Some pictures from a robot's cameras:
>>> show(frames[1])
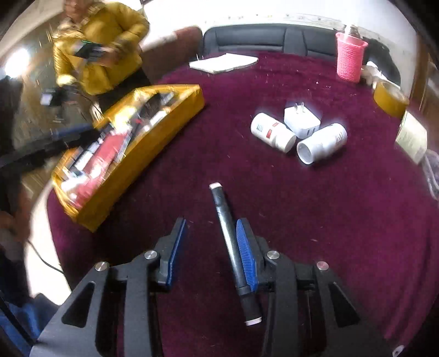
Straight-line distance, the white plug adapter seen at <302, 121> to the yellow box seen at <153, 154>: 22.4 cm.
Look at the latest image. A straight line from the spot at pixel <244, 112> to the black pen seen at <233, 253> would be 22.9 cm long.
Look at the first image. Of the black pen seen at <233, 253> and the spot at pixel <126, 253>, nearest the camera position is the black pen seen at <233, 253>.
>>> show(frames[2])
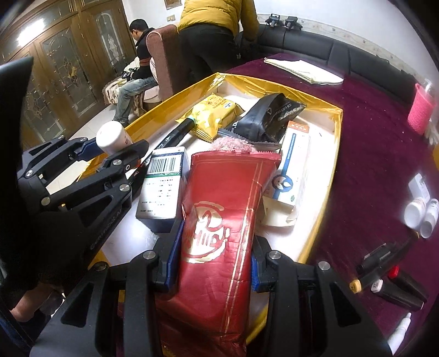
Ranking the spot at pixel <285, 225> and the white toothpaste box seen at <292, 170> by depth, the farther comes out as the white toothpaste box seen at <292, 170>.
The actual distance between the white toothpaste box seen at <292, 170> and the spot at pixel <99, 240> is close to 16.2 cm.
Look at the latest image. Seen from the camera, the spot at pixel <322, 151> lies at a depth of 17.7 cm.
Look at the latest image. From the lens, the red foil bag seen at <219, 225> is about 9.5 cm away.
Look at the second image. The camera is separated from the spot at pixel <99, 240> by 7.2 cm.
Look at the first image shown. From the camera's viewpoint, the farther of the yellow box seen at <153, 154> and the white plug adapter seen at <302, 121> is the yellow box.
